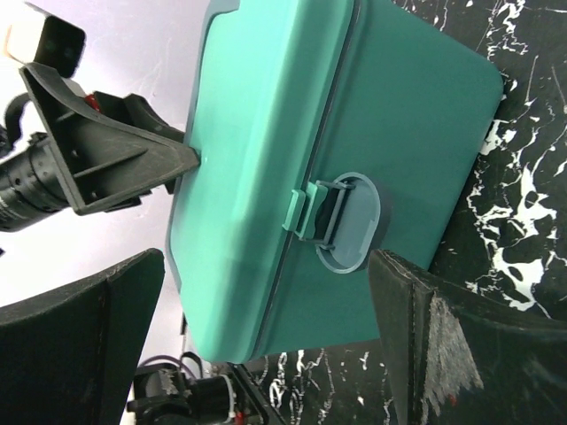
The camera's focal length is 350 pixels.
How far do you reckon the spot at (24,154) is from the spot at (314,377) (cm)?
32.8
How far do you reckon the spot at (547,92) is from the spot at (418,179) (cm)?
8.3
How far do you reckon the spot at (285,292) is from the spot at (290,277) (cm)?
1.0
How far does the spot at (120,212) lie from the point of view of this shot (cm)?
68.3
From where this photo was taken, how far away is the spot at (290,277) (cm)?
18.7
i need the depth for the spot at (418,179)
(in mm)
204
